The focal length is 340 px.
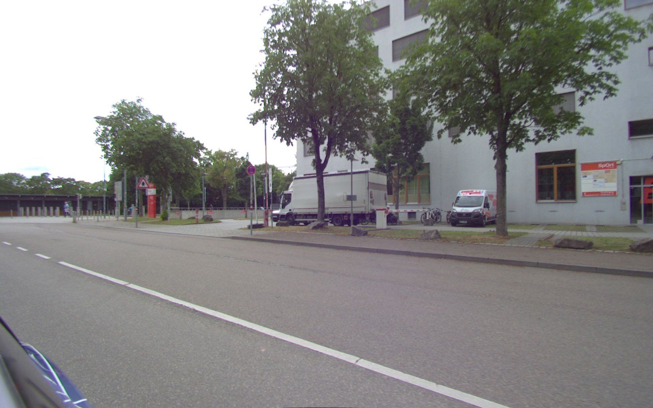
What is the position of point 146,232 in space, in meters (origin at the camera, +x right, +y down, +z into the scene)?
(-10.02, 1.63, 19.42)

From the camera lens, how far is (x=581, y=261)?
7.29 m

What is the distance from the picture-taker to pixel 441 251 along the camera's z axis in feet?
30.3

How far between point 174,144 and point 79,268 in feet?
62.6

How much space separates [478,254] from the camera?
8.50 meters

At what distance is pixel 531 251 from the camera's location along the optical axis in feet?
28.6

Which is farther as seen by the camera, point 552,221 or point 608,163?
point 552,221

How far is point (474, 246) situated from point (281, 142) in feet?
31.4

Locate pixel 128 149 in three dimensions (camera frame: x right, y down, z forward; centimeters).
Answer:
(-1437, -384, 2529)

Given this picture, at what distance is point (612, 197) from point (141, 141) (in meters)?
31.6

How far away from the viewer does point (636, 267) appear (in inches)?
260

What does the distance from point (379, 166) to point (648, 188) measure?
18931 mm

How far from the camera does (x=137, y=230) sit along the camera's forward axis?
20333 millimetres

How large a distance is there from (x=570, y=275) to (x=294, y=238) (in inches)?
355

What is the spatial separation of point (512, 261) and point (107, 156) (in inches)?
1298

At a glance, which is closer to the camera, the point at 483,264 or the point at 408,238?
the point at 483,264

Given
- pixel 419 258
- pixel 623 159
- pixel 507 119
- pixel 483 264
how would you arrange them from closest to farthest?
pixel 483 264 → pixel 419 258 → pixel 507 119 → pixel 623 159

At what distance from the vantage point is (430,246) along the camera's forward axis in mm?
10231

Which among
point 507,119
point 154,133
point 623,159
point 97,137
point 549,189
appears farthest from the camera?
point 97,137

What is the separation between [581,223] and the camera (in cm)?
2235

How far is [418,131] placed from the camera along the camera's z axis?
2498cm

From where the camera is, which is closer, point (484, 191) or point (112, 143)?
point (484, 191)

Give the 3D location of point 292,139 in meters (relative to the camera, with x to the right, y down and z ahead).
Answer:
(-1.42, -3.05, 16.72)
